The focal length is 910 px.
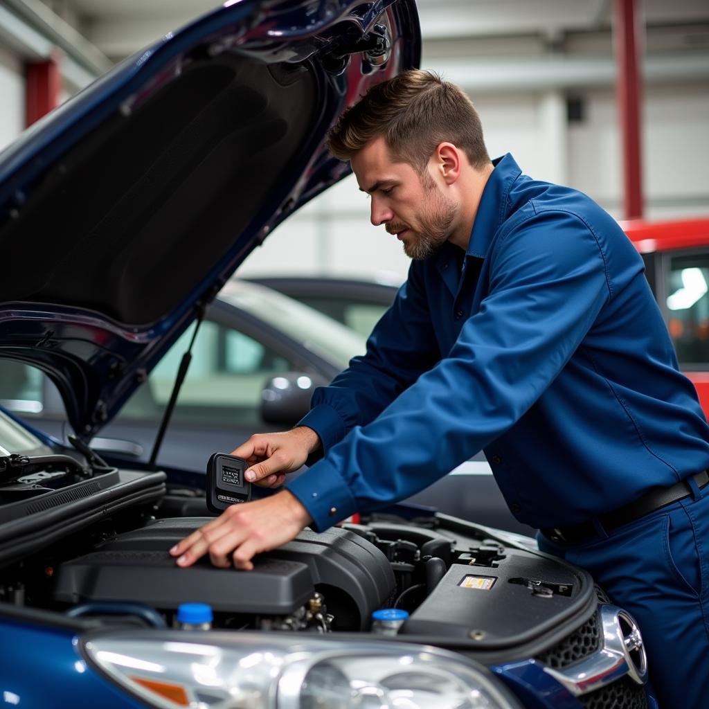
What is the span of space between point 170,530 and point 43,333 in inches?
24.2

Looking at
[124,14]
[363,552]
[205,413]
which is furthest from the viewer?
[124,14]

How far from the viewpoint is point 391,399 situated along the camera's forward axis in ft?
7.14

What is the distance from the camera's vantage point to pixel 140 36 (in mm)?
12742

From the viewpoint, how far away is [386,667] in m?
1.23

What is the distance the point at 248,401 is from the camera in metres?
3.82

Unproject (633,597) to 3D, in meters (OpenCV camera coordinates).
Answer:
(0.53, 0.46, 1.73)

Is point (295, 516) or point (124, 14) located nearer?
point (295, 516)

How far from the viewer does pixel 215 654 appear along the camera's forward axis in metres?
1.20

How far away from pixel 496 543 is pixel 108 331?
1.06m

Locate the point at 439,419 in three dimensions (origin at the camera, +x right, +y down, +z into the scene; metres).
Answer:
(0.13, 0.10, 1.42)

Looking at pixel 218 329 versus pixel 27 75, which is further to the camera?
pixel 27 75

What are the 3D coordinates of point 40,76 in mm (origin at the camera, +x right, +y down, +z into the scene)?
(-3421, -3029, 9867)

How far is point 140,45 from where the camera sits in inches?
512

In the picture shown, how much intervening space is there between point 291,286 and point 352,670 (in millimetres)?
3399

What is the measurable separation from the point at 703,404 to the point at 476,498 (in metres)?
0.99

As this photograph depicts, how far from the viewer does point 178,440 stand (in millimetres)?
3418

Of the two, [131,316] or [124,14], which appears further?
[124,14]

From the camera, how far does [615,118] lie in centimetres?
1326

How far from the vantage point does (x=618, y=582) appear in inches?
69.4

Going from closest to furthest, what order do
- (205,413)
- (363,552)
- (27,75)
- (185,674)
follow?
(185,674) < (363,552) < (205,413) < (27,75)

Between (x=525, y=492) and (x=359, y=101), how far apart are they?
867 mm

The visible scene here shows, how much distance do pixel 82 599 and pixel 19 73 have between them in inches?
374
